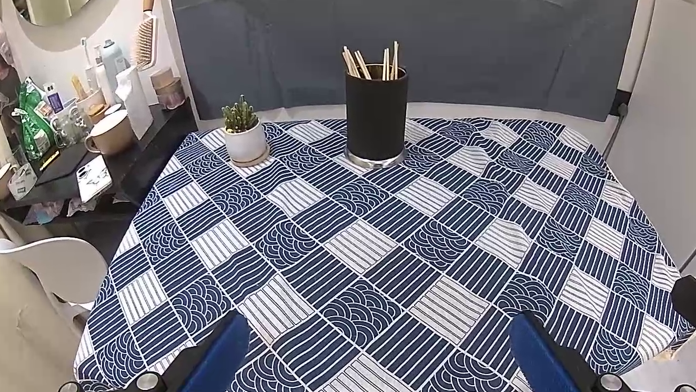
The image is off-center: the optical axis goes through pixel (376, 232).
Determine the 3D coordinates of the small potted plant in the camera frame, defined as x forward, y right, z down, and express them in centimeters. (53.5, -23.7, -14.4)
